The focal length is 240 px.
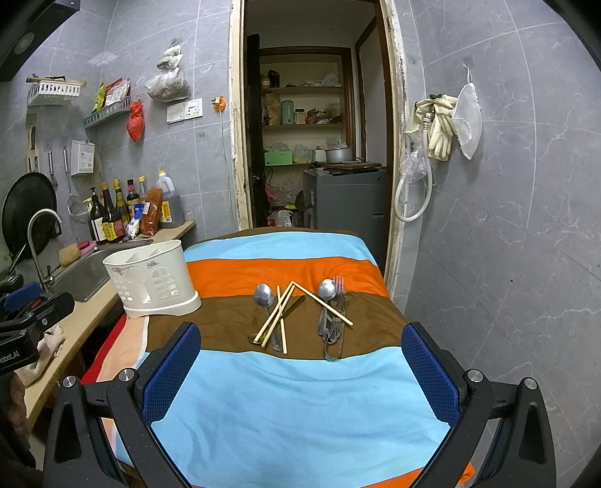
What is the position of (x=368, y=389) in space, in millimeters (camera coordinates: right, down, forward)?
(84, 175, 241)

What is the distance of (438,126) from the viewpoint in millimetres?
702

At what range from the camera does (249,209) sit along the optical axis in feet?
3.506

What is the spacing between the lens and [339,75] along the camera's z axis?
6.188ft

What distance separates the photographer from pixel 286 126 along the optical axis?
79.30 inches

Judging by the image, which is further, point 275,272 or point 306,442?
point 275,272

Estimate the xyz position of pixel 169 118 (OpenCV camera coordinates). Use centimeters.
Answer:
(-56.8, -55.7, 82.2)

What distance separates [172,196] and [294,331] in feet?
2.697

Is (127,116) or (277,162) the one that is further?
(277,162)

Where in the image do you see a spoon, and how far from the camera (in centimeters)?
[263,297], 42.2 centimeters

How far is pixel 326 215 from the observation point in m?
1.414

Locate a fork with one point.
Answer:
[339, 296]

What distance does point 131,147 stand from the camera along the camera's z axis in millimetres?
852

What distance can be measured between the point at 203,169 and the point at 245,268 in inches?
24.17

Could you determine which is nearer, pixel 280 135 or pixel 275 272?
pixel 275 272

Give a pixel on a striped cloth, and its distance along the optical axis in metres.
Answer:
[297, 393], 0.240 metres

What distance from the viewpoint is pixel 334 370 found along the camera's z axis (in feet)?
0.912

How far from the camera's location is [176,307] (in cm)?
38.9

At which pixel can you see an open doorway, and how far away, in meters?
[312,149], 2.204 meters

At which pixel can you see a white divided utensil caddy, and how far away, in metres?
(154,279), 0.360 metres

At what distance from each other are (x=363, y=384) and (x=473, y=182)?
75.4 centimetres

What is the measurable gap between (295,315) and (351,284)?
155mm
